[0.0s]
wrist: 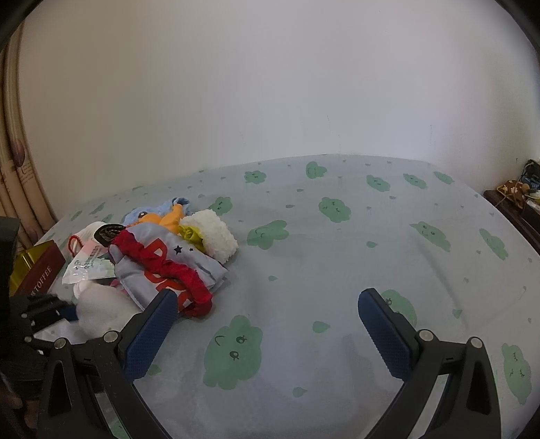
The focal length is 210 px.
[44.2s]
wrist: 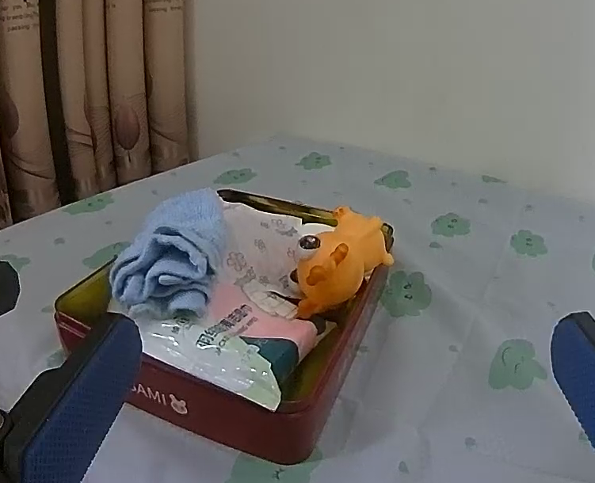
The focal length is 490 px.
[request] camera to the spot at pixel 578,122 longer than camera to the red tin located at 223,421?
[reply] Yes.
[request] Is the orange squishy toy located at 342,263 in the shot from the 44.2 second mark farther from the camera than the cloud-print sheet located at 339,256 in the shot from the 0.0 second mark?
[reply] Yes.
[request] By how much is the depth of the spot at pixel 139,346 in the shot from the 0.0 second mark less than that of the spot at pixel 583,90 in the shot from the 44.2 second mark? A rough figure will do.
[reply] 47 centimeters.
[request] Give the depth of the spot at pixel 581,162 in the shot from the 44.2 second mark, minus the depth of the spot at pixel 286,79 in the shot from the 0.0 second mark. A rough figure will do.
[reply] 17 centimeters.
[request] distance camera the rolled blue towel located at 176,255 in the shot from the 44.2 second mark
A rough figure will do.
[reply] 26 centimeters.
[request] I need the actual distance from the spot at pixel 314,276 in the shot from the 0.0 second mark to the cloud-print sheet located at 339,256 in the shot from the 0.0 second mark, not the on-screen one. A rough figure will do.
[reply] 4 centimeters.
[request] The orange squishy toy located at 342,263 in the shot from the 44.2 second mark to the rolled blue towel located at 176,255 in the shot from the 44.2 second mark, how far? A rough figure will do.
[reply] 11 centimeters.
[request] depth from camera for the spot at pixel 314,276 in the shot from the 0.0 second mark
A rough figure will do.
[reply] 19 centimeters.
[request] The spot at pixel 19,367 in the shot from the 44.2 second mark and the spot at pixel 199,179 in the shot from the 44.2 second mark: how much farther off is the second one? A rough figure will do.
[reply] 32 centimeters.
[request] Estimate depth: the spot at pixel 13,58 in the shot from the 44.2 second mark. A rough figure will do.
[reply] 66 centimeters.
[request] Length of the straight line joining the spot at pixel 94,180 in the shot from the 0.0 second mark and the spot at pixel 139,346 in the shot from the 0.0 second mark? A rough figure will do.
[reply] 73 centimeters.
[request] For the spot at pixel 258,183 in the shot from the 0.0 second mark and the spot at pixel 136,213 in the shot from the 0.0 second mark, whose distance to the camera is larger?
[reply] The spot at pixel 258,183 in the shot from the 0.0 second mark.
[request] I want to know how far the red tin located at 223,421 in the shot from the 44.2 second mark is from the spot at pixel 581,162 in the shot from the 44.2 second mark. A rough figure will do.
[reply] 56 centimeters.
